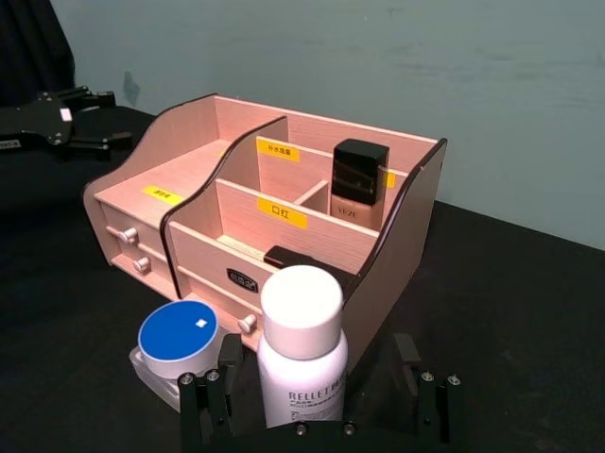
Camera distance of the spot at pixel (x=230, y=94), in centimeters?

66.4 cm.

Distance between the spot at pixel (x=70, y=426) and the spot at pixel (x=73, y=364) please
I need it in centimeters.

5.3 cm.

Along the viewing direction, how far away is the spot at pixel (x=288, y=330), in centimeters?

15.1 cm.

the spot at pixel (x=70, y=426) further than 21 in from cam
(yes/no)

No.

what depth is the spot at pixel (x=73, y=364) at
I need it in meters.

0.297 m.

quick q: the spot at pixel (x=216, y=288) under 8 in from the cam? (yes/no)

No.

